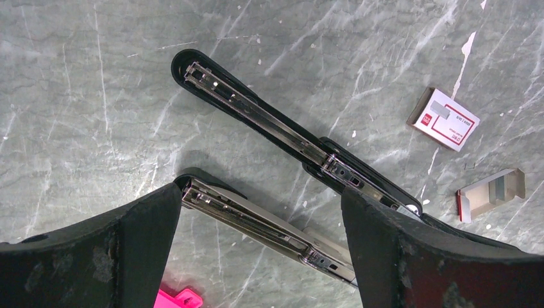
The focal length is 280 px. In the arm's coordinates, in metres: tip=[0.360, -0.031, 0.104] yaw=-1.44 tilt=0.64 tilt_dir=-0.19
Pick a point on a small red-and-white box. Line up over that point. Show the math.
Small red-and-white box: at (441, 118)
Spot straight below the gripper: (239, 144)
Offset right in the image ≈ 0.193 m
Offset up in the image ≈ 0.020 m
Image right, in the arm's axes = (cos(yaw), sin(yaw)) = (cos(-1.44), sin(-1.44)) = (0.130, -0.991)
Image up, in the arm's axes = (-sin(yaw), cos(yaw)) = (0.991, 0.130)
Move = offset right × image right + offset up × image up = 0.193 × (0.130, -0.991) + 0.020 × (0.991, 0.130) = (0.045, -0.189) m
Goal = tip + move = (0.360, -0.031) + (0.045, -0.189) = (0.405, -0.220) m
Distance to move = √(0.045² + (-0.189)²) = 0.194 m
Already lined up (within 0.02 m)? 0.194 ≥ 0.02, so no
